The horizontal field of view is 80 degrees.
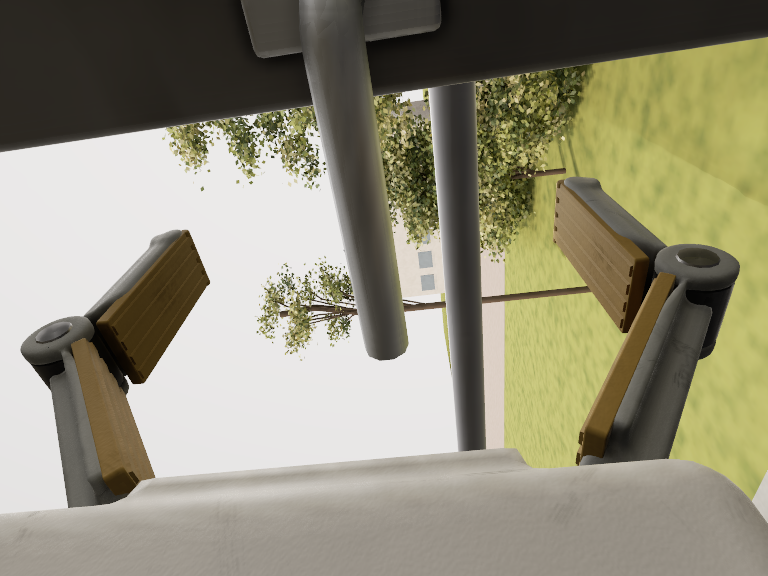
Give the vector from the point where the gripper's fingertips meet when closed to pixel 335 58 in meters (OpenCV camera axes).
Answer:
(-0.008, -0.042, -0.050)

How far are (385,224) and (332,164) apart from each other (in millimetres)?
26

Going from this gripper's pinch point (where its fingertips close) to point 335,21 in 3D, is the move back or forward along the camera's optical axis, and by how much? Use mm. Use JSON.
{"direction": "back", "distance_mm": 52}

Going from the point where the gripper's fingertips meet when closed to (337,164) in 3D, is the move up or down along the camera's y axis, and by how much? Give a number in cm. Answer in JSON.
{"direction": "up", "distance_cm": 1.8}

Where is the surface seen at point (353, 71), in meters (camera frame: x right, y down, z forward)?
(-0.008, -0.059, 0.125)

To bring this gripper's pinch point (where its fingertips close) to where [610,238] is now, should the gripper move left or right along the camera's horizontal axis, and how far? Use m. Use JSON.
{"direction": "right", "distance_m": 0.067}

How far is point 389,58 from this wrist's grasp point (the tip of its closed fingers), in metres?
0.07

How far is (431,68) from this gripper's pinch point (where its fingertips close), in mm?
71

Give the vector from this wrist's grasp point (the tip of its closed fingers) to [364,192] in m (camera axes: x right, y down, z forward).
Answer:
(-0.001, -0.011, -0.029)

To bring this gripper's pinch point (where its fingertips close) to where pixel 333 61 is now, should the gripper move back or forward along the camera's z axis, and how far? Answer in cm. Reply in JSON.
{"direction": "back", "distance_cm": 4.9}

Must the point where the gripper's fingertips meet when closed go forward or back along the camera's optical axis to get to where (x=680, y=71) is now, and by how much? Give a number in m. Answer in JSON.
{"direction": "forward", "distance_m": 7.317}

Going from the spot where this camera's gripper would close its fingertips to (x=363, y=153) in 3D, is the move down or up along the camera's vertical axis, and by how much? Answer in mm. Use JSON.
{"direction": "up", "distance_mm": 21}

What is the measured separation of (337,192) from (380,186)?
0.01 m

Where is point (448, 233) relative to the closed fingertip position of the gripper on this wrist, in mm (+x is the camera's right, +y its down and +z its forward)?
(58, -26, 203)

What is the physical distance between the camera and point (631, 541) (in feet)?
0.14

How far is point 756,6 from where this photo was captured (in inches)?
6.58

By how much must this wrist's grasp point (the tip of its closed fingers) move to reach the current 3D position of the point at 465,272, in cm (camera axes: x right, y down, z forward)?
(7.4, 0.6, 22.0)

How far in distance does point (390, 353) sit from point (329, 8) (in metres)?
0.12

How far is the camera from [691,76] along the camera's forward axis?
7.22 meters

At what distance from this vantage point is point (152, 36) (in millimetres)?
173
